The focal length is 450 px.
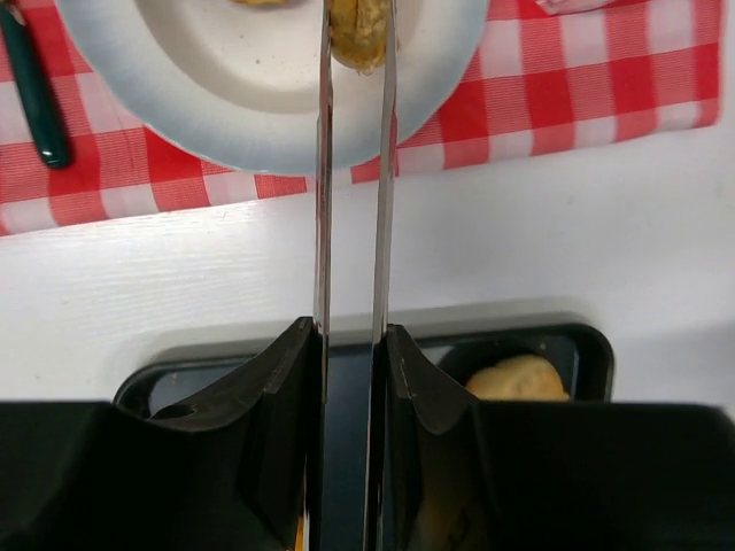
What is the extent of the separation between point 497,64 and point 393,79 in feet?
0.264

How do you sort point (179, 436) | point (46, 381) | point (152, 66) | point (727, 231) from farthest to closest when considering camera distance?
1. point (727, 231)
2. point (46, 381)
3. point (152, 66)
4. point (179, 436)

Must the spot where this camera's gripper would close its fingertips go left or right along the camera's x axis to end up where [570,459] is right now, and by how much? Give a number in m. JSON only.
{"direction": "right", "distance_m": 0.020}

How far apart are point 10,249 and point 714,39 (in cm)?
44.9

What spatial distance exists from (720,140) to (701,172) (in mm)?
24

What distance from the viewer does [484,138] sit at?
10.70 inches

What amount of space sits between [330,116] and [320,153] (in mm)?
20

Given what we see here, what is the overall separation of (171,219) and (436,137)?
0.166 m

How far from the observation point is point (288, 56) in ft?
0.814

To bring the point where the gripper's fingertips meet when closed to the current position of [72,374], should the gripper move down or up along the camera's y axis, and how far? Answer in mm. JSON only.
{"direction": "down", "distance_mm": 44}

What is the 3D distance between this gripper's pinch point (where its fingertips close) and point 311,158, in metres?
0.117

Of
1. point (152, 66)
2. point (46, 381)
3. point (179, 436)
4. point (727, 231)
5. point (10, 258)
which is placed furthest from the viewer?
point (727, 231)

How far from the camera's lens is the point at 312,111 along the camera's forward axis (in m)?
0.235

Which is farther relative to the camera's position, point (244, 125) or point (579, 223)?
point (579, 223)

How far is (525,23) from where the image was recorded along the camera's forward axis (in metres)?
0.266

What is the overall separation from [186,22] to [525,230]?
0.238 metres

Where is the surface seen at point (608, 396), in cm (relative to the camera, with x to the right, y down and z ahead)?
(17.6, 8.5, 32.7)

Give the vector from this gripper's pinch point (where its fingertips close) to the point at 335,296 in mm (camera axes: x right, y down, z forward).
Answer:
(-15, -5, 150)

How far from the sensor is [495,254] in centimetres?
30.9

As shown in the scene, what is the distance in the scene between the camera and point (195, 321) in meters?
0.289

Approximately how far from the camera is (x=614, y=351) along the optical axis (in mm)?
347

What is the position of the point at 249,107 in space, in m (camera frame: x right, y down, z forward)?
(-0.061, -0.089, 0.232)

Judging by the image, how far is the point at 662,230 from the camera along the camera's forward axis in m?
0.325

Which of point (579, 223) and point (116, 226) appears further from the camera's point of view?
point (579, 223)

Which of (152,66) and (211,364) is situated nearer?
(152,66)

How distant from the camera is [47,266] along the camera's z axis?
0.875 ft

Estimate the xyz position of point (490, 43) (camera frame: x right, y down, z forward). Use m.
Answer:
(0.073, -0.140, 0.264)
